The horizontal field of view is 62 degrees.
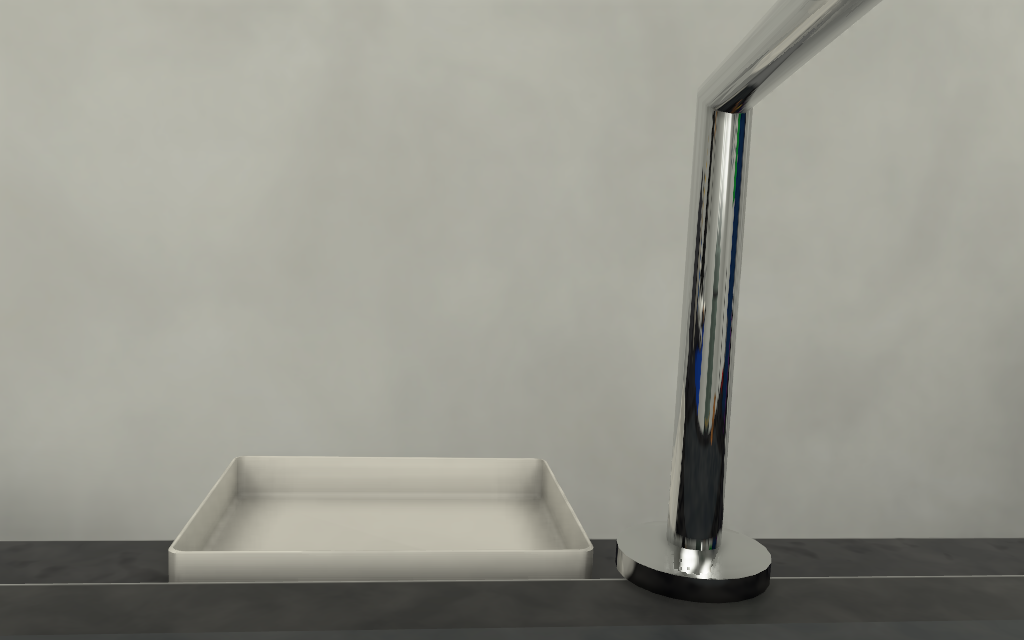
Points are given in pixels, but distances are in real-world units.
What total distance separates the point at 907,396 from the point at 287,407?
0.914m

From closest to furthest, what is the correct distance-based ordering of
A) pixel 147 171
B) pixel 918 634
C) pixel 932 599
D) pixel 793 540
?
pixel 918 634 < pixel 932 599 < pixel 793 540 < pixel 147 171

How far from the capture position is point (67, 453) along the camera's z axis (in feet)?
3.771

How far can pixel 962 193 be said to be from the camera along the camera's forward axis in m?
1.254

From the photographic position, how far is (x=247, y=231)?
1.141m

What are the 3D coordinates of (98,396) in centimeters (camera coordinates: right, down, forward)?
(-55.6, 10.3, 114.5)

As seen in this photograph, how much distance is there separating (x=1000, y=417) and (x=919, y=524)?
0.674 feet

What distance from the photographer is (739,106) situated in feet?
1.645

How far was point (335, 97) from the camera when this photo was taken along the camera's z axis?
1.133 meters

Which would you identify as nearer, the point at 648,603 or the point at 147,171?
the point at 648,603

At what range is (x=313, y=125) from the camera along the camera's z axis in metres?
1.134

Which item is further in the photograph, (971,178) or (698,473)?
(971,178)

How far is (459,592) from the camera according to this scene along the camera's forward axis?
514 mm

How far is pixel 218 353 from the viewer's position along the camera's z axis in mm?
1156

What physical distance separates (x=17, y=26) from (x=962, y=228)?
1.327 m

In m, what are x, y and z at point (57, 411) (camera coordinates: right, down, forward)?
(-0.609, 0.123, 1.141)

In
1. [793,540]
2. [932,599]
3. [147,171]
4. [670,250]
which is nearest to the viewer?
[932,599]

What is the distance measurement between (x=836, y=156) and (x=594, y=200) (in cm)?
35.9

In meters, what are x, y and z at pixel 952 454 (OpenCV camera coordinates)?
(0.675, 0.206, 1.305)

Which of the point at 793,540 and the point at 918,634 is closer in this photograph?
the point at 918,634

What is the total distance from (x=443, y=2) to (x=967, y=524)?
110.6 centimetres

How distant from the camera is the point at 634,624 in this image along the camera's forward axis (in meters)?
0.482

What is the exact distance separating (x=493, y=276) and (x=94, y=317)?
53.5cm
